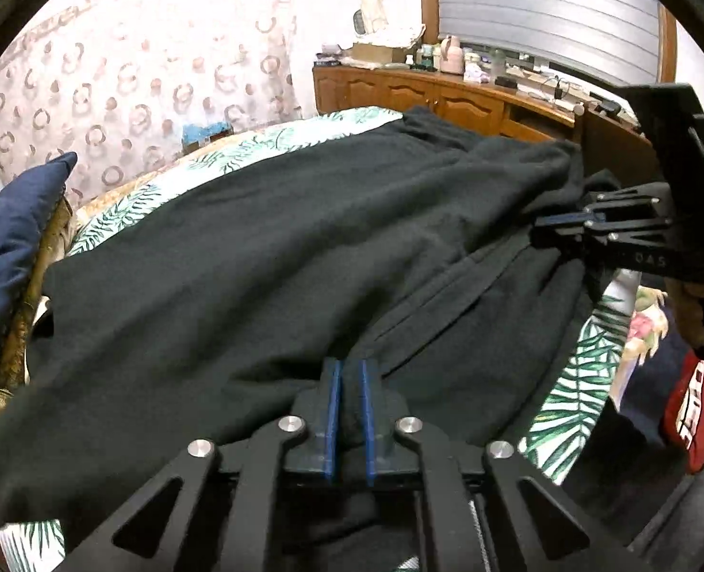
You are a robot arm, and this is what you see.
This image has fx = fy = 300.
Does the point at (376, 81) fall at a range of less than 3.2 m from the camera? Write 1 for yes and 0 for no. 1
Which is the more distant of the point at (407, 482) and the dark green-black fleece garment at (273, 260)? The dark green-black fleece garment at (273, 260)
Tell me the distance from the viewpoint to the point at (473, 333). 0.147 m
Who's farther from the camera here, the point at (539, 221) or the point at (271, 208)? The point at (271, 208)
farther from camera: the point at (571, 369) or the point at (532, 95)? The point at (532, 95)
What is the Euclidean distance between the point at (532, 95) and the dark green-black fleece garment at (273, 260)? 1.677 m
